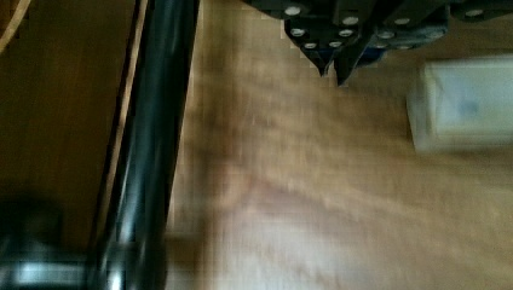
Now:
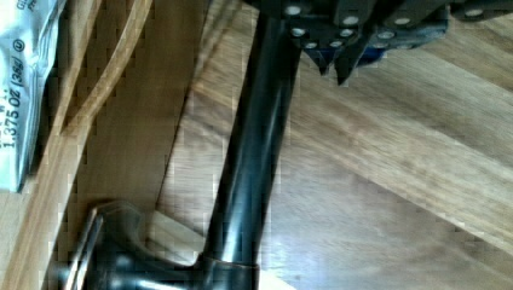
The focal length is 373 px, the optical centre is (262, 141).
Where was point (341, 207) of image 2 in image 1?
hidden
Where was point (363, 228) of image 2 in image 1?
hidden
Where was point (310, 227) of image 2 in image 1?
hidden
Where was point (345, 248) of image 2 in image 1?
hidden
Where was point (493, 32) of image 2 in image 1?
out of view
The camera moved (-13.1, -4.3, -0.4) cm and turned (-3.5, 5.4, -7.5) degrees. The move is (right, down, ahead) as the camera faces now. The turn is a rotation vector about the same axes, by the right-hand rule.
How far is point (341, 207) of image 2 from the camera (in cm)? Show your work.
Match in image 1: hidden, so can't triangulate
Estimated depth ≈ 21.1 cm
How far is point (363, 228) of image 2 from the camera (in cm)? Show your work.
Match in image 1: hidden, so can't triangulate
Estimated depth ≈ 20.9 cm
